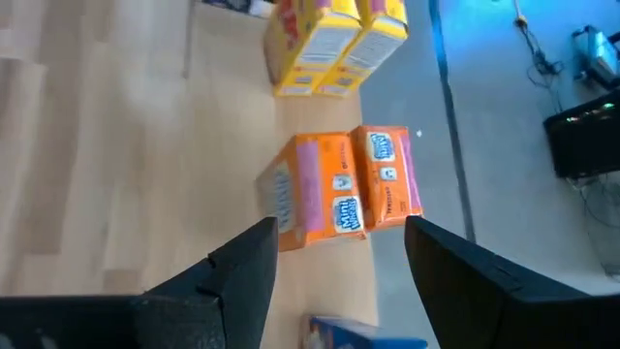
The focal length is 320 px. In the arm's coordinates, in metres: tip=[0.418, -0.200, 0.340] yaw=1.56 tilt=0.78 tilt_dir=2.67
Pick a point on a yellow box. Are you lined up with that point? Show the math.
Yellow box: pixel (315, 25)
Going straight down, the gripper lands at: (216, 266)
Offset right in the picture ≈ 0.021 m
Offset up in the picture ≈ 0.165 m
Picture right, in the arm's axes = (cos(yaw), sin(yaw)) = (cos(1.56), sin(1.56)) = (0.011, 1.000)
Picture up, in the arm's axes = (-sin(yaw), cos(yaw)) = (-1.000, 0.011)
Move = offset right × picture right + offset up × picture up = 0.021 × (0.011, 1.000) + 0.165 × (-1.000, 0.011) = (-0.165, 0.023) m
New position = tip + move = (0.418, -0.200) + (-0.165, 0.023) = (0.253, -0.177) m
Distance to move = √((-0.165)² + 0.023²) = 0.167 m
Lined up (within 0.02 m)? 0.167 ≥ 0.02, so no
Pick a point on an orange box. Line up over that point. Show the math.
Orange box: pixel (382, 144)
Going straight down, the gripper lands at: (216, 266)
Offset right in the picture ≈ 0.071 m
Offset up in the picture ≈ 0.074 m
Picture right, in the arm's axes = (cos(yaw), sin(yaw)) = (cos(1.56), sin(1.56)) = (0.011, 1.000)
Picture up, in the arm's axes = (-sin(yaw), cos(yaw)) = (-1.000, 0.011)
Move = offset right × picture right + offset up × picture up = 0.071 × (0.011, 1.000) + 0.074 × (-1.000, 0.011) = (-0.073, 0.072) m
New position = tip + move = (0.418, -0.200) + (-0.073, 0.072) = (0.345, -0.128) m
Distance to move = √((-0.073)² + 0.072²) = 0.103 m
Lined up to begin with (within 0.02 m)? 0.103 ≥ 0.02, so no
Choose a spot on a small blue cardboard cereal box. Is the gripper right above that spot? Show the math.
Small blue cardboard cereal box: pixel (327, 333)
Going straight down, the gripper lands at: (216, 266)
Offset right in the picture ≈ 0.062 m
Offset up in the picture ≈ -0.055 m
Picture right, in the arm's axes = (cos(yaw), sin(yaw)) = (cos(1.56), sin(1.56)) = (0.011, 1.000)
Picture up, in the arm's axes = (-sin(yaw), cos(yaw)) = (-1.000, 0.011)
Move = offset right × picture right + offset up × picture up = 0.062 × (0.011, 1.000) + (-0.055) × (-1.000, 0.011) = (0.056, 0.061) m
New position = tip + move = (0.418, -0.200) + (0.056, 0.061) = (0.474, -0.139) m
Distance to move = √(0.056² + 0.061²) = 0.083 m
Lined up (within 0.02 m)? 0.083 ≥ 0.02, so no
